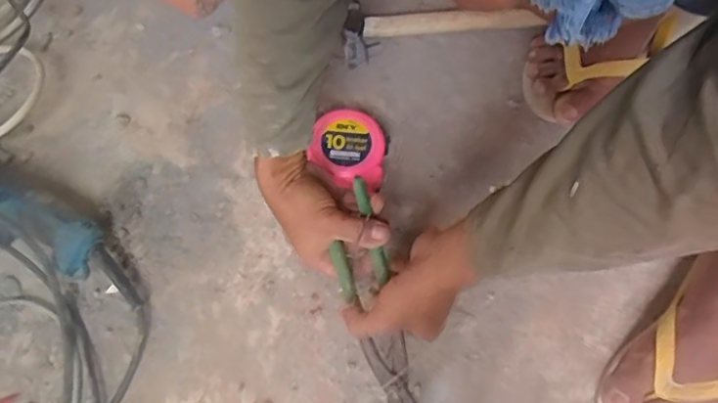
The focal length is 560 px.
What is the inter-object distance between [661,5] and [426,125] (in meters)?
0.368

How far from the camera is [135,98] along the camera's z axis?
0.664 metres

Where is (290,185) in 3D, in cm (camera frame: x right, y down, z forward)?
(-6.3, -1.5, 51.3)

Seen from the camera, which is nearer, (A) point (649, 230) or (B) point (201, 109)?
(A) point (649, 230)

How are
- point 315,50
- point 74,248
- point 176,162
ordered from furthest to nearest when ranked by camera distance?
point 176,162 → point 74,248 → point 315,50

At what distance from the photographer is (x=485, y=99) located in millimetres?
671

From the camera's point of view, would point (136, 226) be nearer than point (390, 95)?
Yes

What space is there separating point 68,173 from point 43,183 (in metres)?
0.028

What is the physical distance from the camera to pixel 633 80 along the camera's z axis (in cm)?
34.3

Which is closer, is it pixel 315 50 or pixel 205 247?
pixel 315 50

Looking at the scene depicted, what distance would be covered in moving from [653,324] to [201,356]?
1.508ft

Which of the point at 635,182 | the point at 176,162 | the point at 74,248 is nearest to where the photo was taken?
the point at 635,182

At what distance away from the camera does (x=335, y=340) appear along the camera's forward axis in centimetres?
57.2

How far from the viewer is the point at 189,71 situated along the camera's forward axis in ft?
2.224

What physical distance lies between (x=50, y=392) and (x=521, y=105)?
1.930 ft

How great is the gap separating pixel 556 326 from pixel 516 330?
4.3 centimetres

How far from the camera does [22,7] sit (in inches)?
26.79

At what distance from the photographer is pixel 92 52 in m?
0.684

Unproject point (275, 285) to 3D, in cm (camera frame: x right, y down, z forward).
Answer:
(-8.7, 8.7, 58.8)

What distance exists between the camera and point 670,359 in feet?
1.714

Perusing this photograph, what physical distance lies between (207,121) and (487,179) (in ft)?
1.083

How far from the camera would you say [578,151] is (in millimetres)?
363

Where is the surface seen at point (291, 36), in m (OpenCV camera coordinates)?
(-0.055, -0.136, 0.466)
